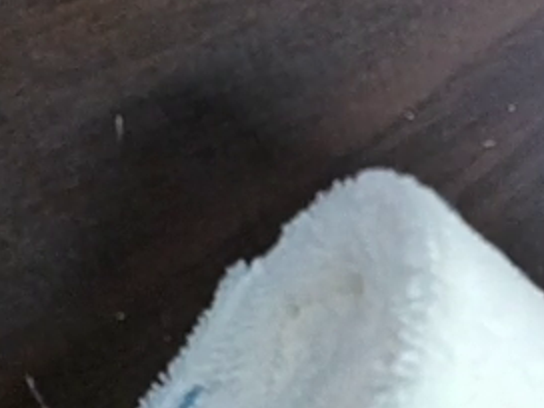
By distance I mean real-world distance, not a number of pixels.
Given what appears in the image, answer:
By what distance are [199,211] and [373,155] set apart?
3.1cm

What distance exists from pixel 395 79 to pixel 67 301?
0.202ft

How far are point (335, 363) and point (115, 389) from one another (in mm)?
33

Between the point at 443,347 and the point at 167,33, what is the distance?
53 mm

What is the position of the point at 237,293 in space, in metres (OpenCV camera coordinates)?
(-0.005, 0.012, 0.090)

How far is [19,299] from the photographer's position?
0.08 metres

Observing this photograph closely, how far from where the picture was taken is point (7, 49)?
7.7cm

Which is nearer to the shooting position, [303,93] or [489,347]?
[489,347]

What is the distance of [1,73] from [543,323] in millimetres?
73

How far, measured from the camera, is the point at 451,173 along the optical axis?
0.12 meters

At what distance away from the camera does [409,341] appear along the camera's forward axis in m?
0.07

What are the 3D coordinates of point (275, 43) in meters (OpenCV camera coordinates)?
(0.000, -0.023, 0.096)

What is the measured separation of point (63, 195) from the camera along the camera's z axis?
81 mm

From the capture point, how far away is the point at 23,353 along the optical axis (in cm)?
7.9

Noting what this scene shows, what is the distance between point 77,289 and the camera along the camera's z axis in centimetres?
8.3

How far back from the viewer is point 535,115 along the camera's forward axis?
5.00 inches

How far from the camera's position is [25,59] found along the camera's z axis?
3.07 inches

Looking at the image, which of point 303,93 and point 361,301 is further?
point 303,93

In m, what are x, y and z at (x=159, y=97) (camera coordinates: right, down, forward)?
(-0.015, -0.014, 0.087)

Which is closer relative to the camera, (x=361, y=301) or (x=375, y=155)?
(x=361, y=301)
